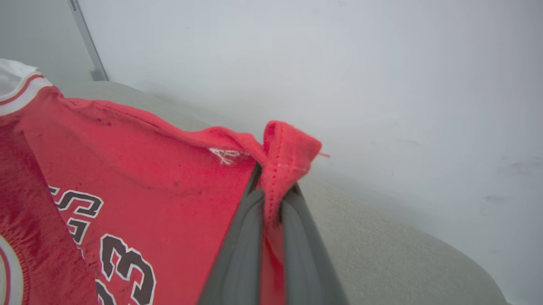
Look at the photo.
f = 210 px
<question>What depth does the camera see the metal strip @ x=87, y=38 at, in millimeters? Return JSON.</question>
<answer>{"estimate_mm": 902}</answer>
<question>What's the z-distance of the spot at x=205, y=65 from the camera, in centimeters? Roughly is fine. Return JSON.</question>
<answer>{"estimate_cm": 63}</answer>
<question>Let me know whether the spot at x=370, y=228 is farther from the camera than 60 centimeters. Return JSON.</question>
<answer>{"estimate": false}</answer>
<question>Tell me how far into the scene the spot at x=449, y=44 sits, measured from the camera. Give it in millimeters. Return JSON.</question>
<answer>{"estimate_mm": 337}</answer>
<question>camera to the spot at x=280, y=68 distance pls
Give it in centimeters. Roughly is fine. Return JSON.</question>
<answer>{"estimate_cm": 51}</answer>
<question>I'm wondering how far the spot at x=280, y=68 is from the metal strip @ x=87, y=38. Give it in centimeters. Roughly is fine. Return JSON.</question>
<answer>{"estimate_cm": 98}</answer>
